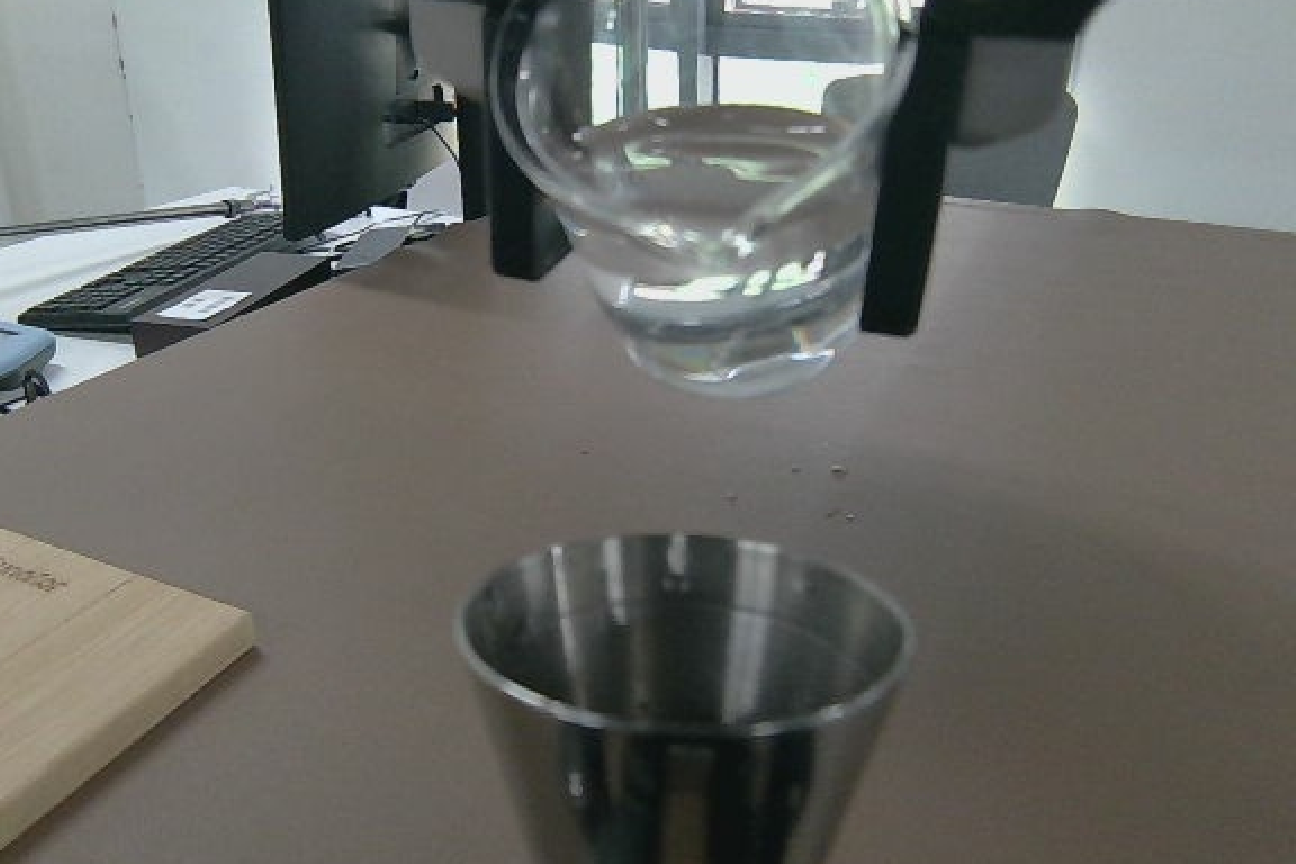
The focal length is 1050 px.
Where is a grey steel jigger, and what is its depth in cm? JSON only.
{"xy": [689, 694], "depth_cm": 12.2}
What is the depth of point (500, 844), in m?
0.340
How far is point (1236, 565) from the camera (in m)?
0.493
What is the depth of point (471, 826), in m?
0.348
